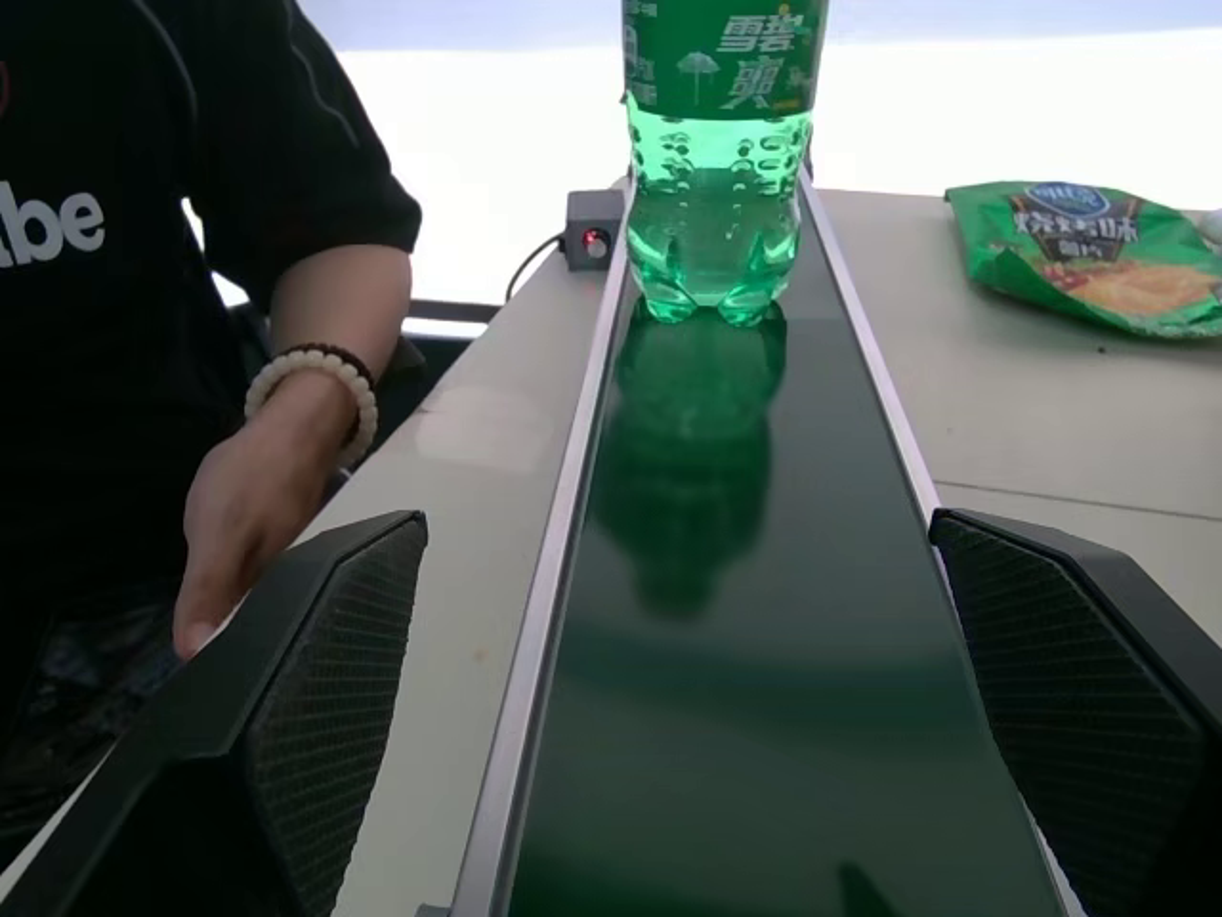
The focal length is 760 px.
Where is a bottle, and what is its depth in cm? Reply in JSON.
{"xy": [718, 71], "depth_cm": 21.3}
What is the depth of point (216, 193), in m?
0.495
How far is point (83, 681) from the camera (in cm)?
47.3
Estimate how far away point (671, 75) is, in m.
0.218
